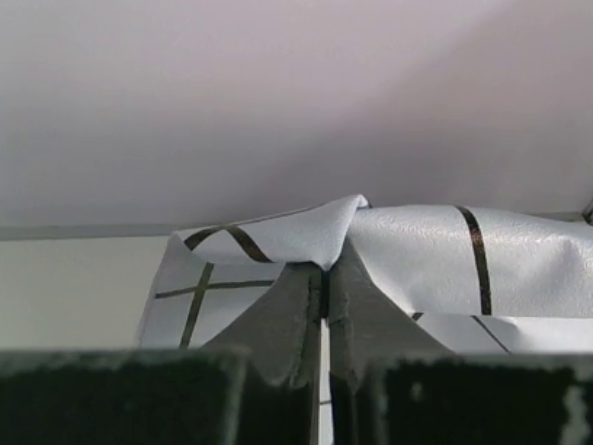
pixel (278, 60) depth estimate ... 698 millimeters
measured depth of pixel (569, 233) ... 153 millimeters
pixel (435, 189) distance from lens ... 953 millimeters
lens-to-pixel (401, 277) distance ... 151 millimeters
